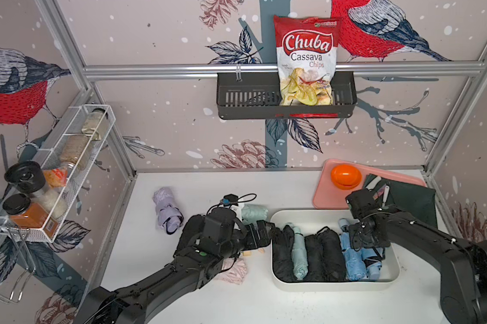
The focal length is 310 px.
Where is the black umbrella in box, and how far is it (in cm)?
(282, 254), 92.6 cm
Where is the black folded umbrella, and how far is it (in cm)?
(318, 260), 92.4 cm
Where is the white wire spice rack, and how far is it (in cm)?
(40, 197), 65.9 cm
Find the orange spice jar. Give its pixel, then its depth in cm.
(23, 213), 60.5 cm
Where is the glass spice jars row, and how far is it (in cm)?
(74, 151), 77.9 cm
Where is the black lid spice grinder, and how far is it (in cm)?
(28, 176), 62.8 cm
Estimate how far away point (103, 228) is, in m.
1.122
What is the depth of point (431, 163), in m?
1.235
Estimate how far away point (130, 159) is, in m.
1.237
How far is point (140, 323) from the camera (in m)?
0.442
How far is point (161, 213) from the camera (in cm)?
106.1
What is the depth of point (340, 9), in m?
0.855
